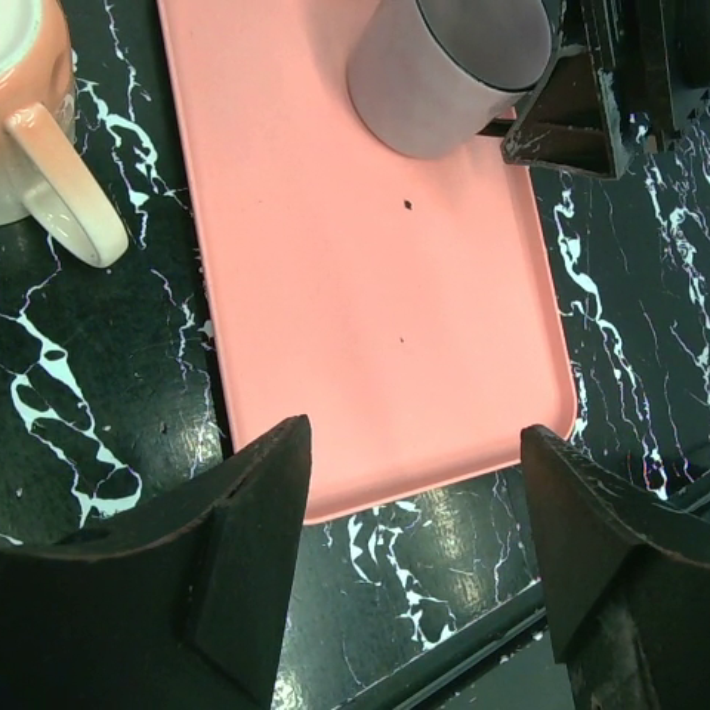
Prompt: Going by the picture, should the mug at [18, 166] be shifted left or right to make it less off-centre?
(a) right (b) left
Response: a

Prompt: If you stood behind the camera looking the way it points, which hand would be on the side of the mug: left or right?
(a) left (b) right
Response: a

